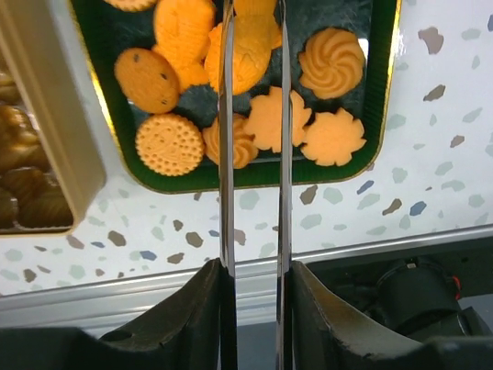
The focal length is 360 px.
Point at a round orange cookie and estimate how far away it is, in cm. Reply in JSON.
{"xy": [170, 142], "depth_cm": 25.3}
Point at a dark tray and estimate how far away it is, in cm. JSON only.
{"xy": [110, 31], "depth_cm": 22.0}
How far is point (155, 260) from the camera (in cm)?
34.5
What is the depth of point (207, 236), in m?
0.33
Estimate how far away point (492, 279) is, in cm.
35.0
